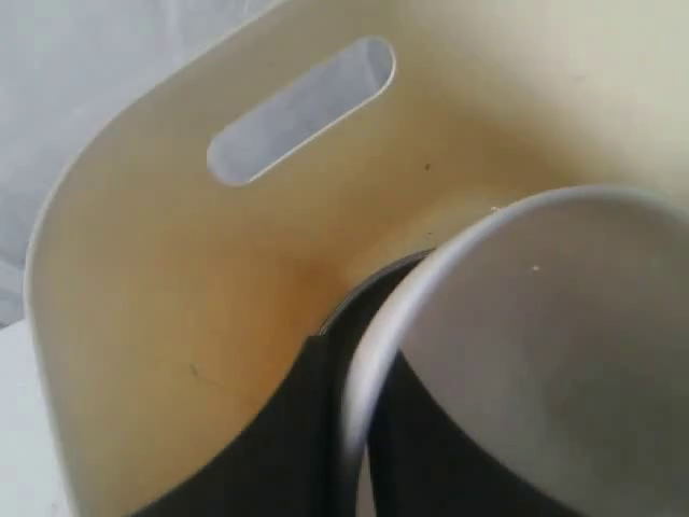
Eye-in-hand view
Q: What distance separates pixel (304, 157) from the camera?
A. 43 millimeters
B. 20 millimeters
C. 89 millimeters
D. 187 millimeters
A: D.
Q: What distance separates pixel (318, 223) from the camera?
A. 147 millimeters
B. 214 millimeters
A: B.
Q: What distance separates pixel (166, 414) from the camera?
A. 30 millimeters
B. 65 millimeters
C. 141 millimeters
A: C.
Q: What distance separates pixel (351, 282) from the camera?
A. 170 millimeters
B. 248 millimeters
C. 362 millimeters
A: B.
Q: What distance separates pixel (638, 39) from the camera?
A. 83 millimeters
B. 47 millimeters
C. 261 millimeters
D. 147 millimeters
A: D.
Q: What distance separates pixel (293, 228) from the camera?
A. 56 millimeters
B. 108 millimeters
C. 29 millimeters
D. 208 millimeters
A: D.
